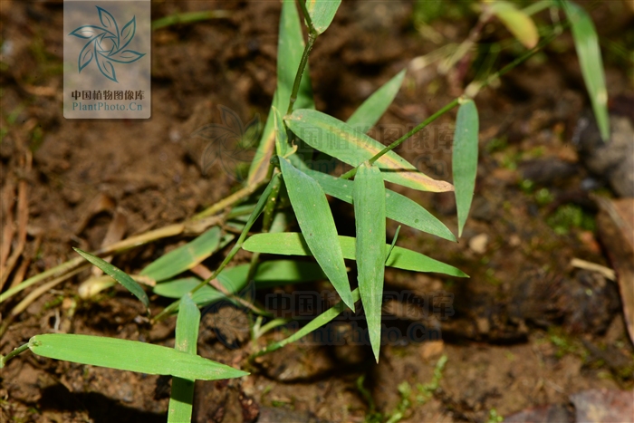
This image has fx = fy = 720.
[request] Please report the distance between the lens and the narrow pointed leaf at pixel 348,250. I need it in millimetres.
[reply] 155
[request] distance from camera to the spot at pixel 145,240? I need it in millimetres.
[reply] 179
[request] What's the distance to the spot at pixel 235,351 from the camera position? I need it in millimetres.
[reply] 182
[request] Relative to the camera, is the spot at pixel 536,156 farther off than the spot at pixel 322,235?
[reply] Yep
